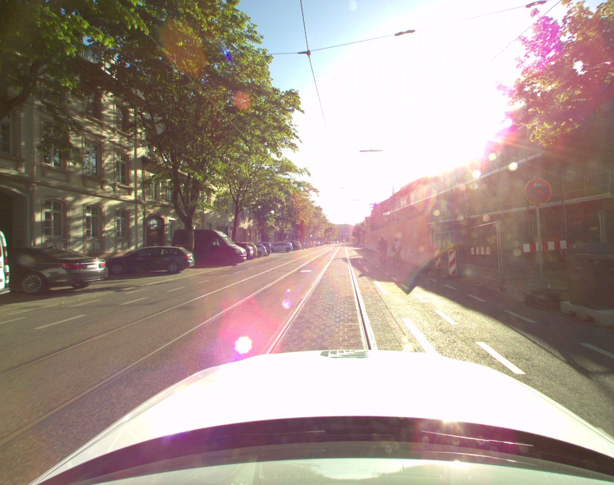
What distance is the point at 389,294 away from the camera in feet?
26.5

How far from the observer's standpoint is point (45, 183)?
52.0ft

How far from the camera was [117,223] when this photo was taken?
21006 mm

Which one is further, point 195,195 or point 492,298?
point 195,195

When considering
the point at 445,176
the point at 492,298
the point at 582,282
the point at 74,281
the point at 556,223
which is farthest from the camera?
the point at 445,176

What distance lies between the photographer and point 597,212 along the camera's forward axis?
8.12 meters

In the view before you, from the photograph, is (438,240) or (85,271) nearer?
(85,271)

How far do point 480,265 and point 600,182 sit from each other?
6638mm

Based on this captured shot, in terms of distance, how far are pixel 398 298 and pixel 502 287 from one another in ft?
11.8

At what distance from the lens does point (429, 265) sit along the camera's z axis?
15.2 metres

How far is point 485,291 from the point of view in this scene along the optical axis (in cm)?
822

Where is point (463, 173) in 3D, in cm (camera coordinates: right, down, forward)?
(1457, -629, 2543)

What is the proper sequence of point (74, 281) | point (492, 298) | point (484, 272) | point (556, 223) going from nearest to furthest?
point (492, 298) → point (74, 281) → point (484, 272) → point (556, 223)

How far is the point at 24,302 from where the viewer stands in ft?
29.1

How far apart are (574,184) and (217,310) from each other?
714 inches

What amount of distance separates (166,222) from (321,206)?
49818mm

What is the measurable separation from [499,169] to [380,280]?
15.9 m

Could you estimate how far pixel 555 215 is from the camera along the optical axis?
49.7 feet

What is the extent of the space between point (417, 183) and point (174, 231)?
1114 inches

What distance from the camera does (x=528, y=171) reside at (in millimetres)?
17064

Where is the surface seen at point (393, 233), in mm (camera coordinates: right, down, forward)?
(8084, -848, 25949)

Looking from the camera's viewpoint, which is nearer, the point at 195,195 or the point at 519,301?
the point at 519,301

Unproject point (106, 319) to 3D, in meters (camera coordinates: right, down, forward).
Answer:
(-3.97, 1.53, 6.41)
